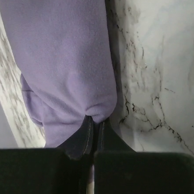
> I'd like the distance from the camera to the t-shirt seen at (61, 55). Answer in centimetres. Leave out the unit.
13
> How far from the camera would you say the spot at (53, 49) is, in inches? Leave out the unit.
5
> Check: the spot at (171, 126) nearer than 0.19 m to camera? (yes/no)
Yes
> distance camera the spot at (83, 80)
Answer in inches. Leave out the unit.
5
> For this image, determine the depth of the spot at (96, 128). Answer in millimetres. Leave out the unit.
116
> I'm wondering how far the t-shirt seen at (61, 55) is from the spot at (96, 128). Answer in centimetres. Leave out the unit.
6
